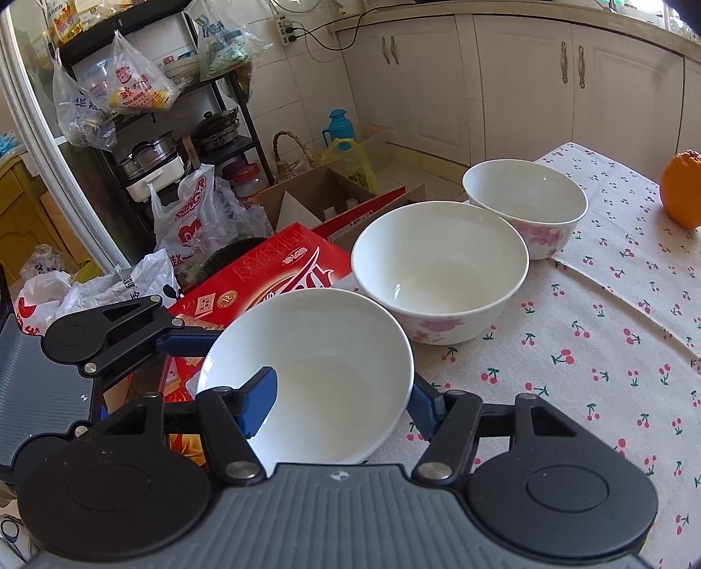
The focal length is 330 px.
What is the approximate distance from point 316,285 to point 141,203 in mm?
954

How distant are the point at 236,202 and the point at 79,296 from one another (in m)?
0.582

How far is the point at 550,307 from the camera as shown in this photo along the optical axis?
20.9 cm

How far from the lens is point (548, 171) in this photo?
0.790ft

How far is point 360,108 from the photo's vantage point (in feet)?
5.317

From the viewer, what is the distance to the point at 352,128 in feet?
4.835

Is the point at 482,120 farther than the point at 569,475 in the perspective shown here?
Yes

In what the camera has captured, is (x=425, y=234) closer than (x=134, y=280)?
Yes

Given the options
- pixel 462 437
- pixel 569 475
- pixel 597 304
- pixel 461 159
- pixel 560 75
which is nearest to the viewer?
pixel 569 475

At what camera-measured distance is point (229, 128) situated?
119.2 cm

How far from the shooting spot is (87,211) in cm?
62.0

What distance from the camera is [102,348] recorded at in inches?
5.70

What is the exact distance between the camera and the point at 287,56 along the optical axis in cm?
127.5

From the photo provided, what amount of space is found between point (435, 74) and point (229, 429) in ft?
4.796

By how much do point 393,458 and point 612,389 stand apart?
15.3 cm

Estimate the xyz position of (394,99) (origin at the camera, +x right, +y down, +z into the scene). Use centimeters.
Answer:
(27.0, -99.2, 137.2)

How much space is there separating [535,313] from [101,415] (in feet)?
0.909

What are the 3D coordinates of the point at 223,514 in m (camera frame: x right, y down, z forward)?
(-0.019, 0.035, 0.043)

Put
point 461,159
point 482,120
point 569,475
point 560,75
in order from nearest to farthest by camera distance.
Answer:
point 569,475 < point 560,75 < point 482,120 < point 461,159

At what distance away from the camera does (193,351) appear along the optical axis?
0.181m

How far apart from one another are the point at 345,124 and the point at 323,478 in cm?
165.7

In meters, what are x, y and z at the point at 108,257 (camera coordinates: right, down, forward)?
(-0.621, -0.118, 0.713)

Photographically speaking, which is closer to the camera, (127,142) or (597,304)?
(597,304)
